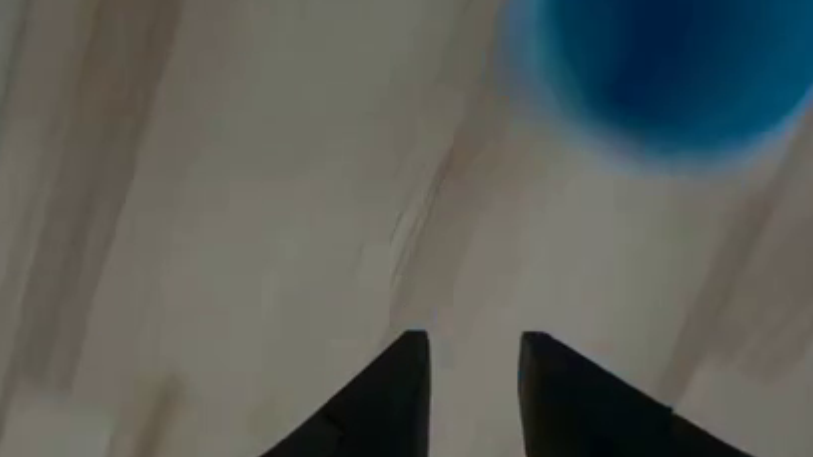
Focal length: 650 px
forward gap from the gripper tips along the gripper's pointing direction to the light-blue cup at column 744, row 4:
4.2 in.
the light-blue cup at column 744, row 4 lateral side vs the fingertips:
Right.
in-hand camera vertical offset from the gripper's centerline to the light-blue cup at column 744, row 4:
Up: 2.4 in.
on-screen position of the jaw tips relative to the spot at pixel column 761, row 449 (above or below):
Above.
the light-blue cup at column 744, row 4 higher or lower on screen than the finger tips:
Higher.
